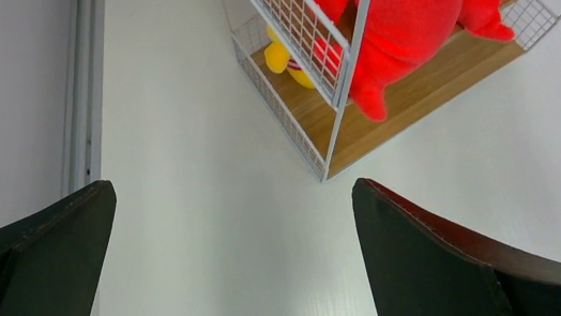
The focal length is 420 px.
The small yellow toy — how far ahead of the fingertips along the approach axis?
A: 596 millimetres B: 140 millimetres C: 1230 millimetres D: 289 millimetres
D
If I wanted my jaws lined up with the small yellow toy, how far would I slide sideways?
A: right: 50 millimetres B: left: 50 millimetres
A
